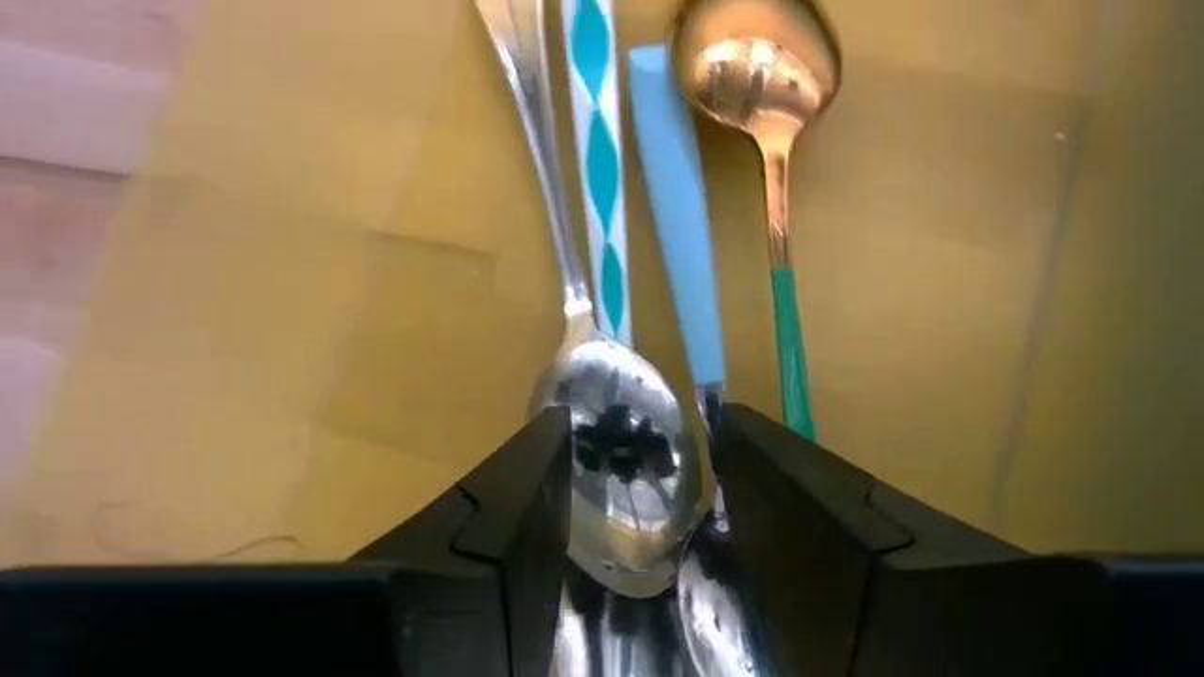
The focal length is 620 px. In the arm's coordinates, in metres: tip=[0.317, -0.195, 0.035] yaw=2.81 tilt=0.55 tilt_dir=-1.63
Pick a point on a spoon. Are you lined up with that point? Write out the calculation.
Spoon: at (755, 46)
Spot straight below the gripper: (668, 440)
Offset right in the picture ≈ 0.023 m
Offset up in the picture ≈ 0.096 m
Picture right, in the arm's axes = (cos(yaw), sin(yaw)) = (cos(2.81), sin(2.81)) = (-0.946, 0.326)
Picture up, in the arm's axes = (-sin(yaw), cos(yaw)) = (-0.326, -0.946)
Move = offset right × picture right + offset up × picture up = 0.023 × (-0.946, 0.326) + 0.096 × (-0.326, -0.946) = (-0.053, -0.083) m
Goal = tip + move = (0.317, -0.195) + (-0.053, -0.083) = (0.264, -0.278) m
Length of the move = √((-0.053)² + (-0.083)²) = 0.098 m
Lined up (within 0.02 m)? 0.098 ≥ 0.02, so no
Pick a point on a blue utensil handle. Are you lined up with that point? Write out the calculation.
Blue utensil handle: at (666, 141)
Spot straight below the gripper: (668, 440)
Offset right in the picture ≈ 0.001 m
Offset up in the picture ≈ 0.074 m
Picture right, in the arm's axes = (cos(yaw), sin(yaw)) = (cos(2.81), sin(2.81)) = (-0.946, 0.326)
Picture up, in the arm's axes = (-sin(yaw), cos(yaw)) = (-0.326, -0.946)
Move = offset right × picture right + offset up × picture up = 0.001 × (-0.946, 0.326) + 0.074 × (-0.326, -0.946) = (-0.025, -0.070) m
Goal = tip + move = (0.317, -0.195) + (-0.025, -0.070) = (0.292, -0.265) m
Length of the move = √((-0.025)² + (-0.070)²) = 0.074 m
Lined up (within 0.02 m)? 0.074 ≥ 0.02, so no
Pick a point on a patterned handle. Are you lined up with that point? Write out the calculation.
Patterned handle: at (599, 138)
Spot straight below the gripper: (668, 440)
Offset right in the picture ≈ -0.017 m
Offset up in the picture ≈ 0.076 m
Picture right, in the arm's axes = (cos(yaw), sin(yaw)) = (cos(2.81), sin(2.81)) = (-0.946, 0.326)
Picture up, in the arm's axes = (-sin(yaw), cos(yaw)) = (-0.326, -0.946)
Move = offset right × picture right + offset up × picture up = -0.017 × (-0.946, 0.326) + 0.076 × (-0.326, -0.946) = (-0.009, -0.077) m
Goal = tip + move = (0.317, -0.195) + (-0.009, -0.077) = (0.308, -0.272) m
Length of the move = √((-0.009)² + (-0.077)²) = 0.078 m
Lined up (within 0.02 m)? 0.078 ≥ 0.02, so no
